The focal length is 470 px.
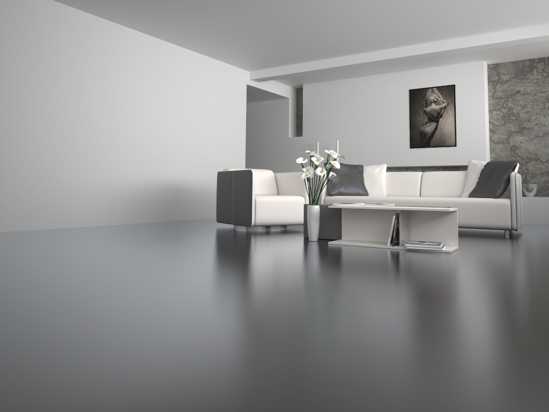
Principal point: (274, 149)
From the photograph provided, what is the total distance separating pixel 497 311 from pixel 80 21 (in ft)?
17.3

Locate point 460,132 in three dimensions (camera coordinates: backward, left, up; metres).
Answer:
(-7.48, -2.95, 0.27)

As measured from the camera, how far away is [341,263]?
2875 millimetres

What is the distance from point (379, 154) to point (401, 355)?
23.3ft

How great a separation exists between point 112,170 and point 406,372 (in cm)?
517

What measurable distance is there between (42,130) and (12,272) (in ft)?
9.76

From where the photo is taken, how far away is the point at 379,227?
157 inches

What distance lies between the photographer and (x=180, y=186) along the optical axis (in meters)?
6.72

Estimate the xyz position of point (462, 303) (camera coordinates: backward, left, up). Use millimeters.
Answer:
(-1850, -739, -605)

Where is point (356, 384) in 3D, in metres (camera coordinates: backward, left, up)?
(-1.06, -0.18, -0.53)

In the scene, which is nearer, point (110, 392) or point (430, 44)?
point (110, 392)

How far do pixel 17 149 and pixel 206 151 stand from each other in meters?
2.88

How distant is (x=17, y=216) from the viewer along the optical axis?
4.79 metres

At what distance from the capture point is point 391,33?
617 cm

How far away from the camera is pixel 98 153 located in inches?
221

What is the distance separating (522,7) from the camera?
5.25m

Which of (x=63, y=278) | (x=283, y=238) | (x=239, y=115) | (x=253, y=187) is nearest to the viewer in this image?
(x=63, y=278)

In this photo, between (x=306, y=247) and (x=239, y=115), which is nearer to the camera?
(x=306, y=247)

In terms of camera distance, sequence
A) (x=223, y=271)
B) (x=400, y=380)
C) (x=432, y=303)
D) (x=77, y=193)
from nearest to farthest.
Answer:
(x=400, y=380), (x=432, y=303), (x=223, y=271), (x=77, y=193)

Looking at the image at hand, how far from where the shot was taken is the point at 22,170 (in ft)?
15.9

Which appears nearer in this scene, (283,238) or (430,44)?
(283,238)

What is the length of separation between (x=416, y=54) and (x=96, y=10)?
423cm

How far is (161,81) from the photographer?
6.50m
